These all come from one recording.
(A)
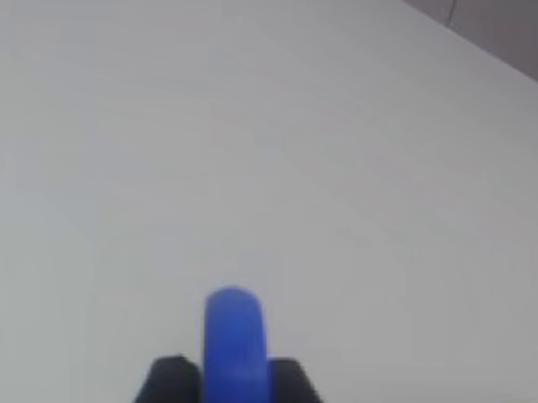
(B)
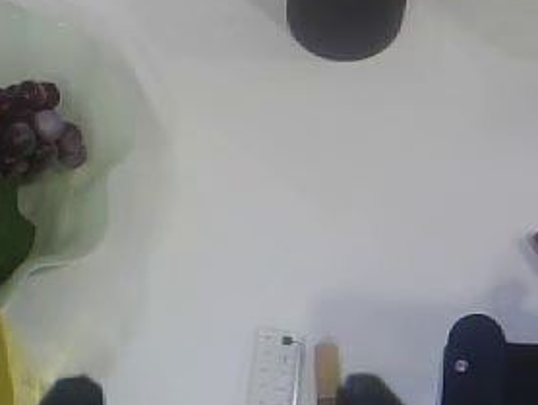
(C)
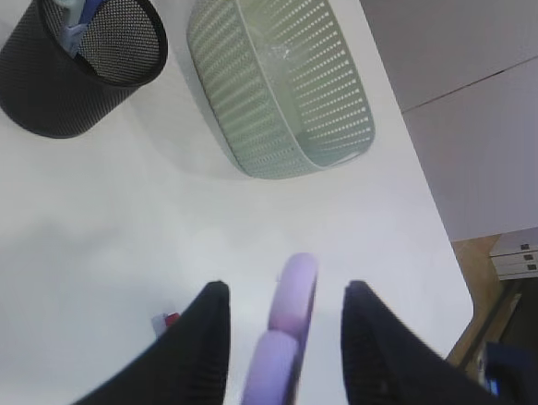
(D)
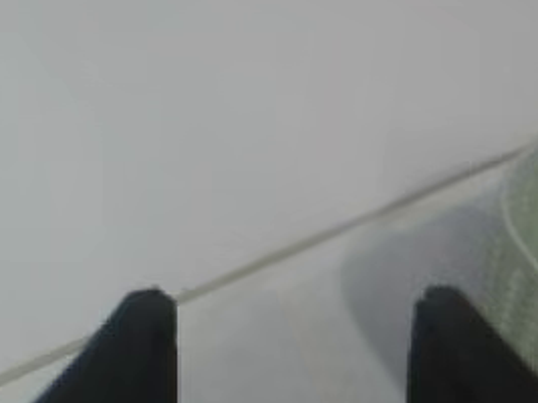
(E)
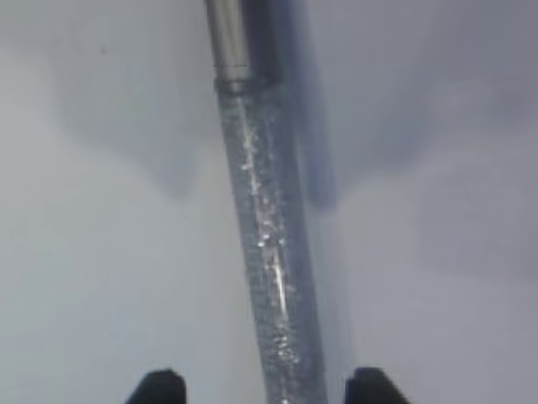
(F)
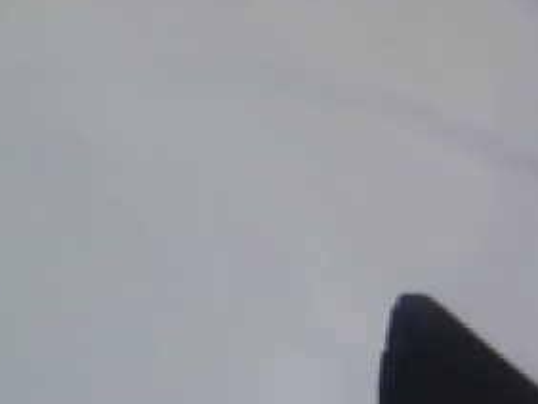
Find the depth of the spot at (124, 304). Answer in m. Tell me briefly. Looks like 0.379m.
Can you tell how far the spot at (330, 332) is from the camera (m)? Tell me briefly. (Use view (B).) Roughly 0.557m.
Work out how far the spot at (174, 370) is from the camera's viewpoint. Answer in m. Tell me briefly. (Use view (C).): Maybe 0.078m.
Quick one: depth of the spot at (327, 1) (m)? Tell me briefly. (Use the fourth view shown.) About 0.510m.
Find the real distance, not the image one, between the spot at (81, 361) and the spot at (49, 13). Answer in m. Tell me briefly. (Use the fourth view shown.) About 0.410m.
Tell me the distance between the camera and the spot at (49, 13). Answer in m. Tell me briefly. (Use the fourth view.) I'd say 0.485m.
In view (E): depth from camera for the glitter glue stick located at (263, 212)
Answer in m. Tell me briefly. Maybe 0.164m.
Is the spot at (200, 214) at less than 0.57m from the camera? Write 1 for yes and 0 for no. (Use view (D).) 1
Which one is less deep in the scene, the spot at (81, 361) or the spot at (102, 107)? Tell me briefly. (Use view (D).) It's the spot at (81, 361).
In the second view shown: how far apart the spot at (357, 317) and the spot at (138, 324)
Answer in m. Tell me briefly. approx 0.129m
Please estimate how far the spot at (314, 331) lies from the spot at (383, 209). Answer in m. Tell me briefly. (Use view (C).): Estimated: 0.232m.
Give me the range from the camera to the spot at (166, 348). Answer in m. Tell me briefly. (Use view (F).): Its depth is about 0.382m.
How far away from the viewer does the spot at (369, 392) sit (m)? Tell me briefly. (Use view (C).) That's 0.093m.
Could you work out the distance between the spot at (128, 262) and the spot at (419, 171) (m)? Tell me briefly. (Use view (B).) approx 0.190m
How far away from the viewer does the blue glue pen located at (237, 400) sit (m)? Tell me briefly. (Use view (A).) 0.099m from the camera.
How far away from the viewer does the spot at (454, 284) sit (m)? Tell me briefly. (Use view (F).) I'd estimate 0.407m.
